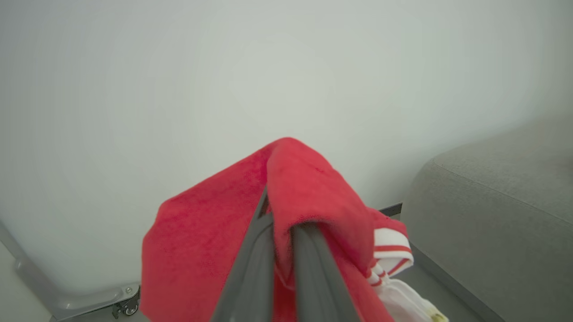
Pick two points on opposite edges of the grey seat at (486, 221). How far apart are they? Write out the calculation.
Actual size ~ 36.6 cm
Edge pixels: (486, 140), (486, 305)
Size in the image = 305 - 140 = 165 px
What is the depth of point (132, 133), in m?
0.481
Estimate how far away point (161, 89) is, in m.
0.468
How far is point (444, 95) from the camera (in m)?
0.700
